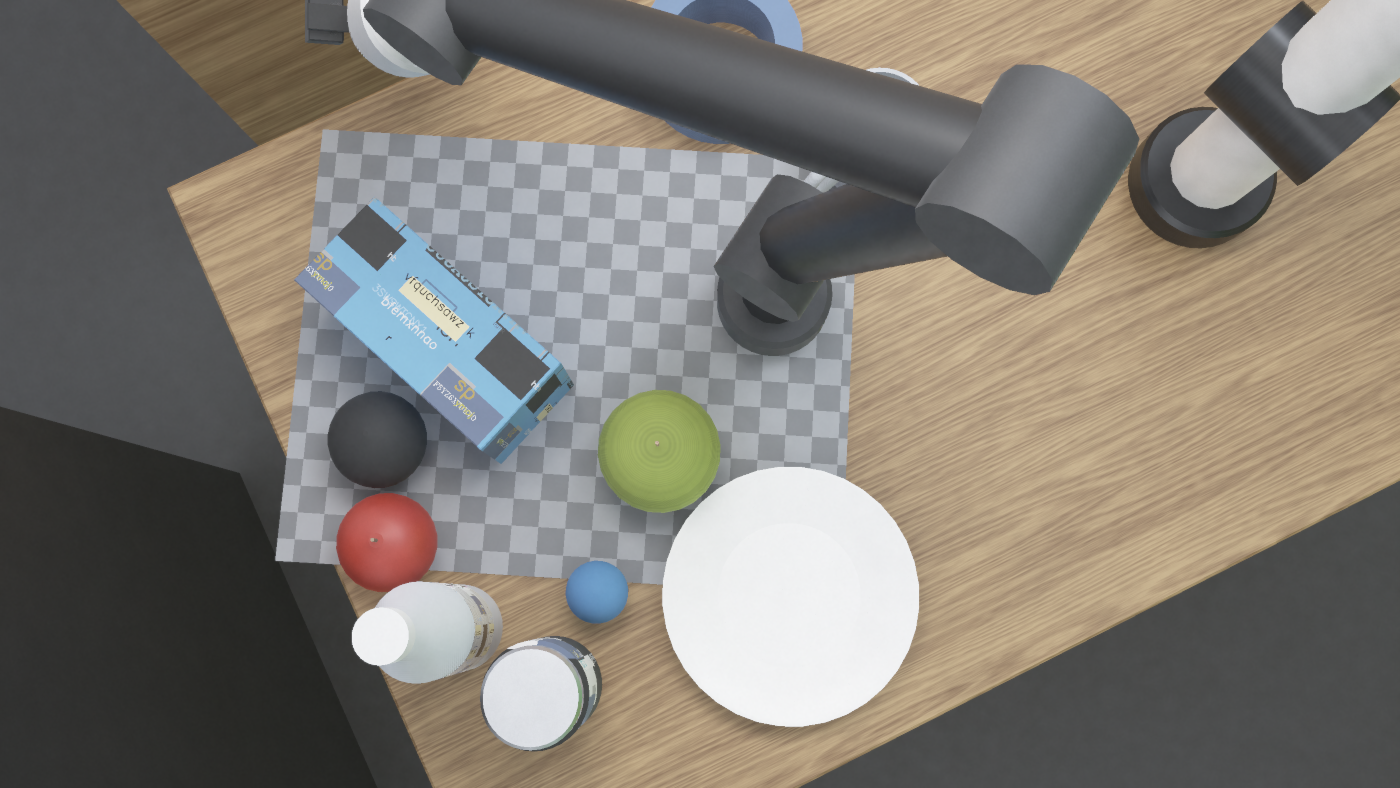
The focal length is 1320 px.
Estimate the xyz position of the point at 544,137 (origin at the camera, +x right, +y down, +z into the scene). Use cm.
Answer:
(-11.5, -19.0, 97.7)

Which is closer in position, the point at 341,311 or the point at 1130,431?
the point at 341,311

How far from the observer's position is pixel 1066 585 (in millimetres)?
925

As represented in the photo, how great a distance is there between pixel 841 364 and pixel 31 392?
4.713 ft

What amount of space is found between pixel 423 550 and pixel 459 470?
0.076 m

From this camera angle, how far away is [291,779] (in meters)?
1.519

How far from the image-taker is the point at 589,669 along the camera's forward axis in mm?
843

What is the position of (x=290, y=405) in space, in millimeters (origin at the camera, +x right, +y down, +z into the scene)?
(-294, 8, 946)

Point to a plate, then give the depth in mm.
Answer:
[790,596], 918 mm

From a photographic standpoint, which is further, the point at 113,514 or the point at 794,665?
the point at 113,514

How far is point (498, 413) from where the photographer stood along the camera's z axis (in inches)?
33.54

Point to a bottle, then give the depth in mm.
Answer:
[429, 631], 743 mm

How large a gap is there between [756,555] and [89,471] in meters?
0.815

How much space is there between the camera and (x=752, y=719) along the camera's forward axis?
88.9 centimetres

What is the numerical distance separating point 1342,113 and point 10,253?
1.821 m

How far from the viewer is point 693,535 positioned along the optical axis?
91.1cm

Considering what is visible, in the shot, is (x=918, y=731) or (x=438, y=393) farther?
(x=918, y=731)

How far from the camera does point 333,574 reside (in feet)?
6.115

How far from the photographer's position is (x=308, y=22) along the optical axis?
836 millimetres
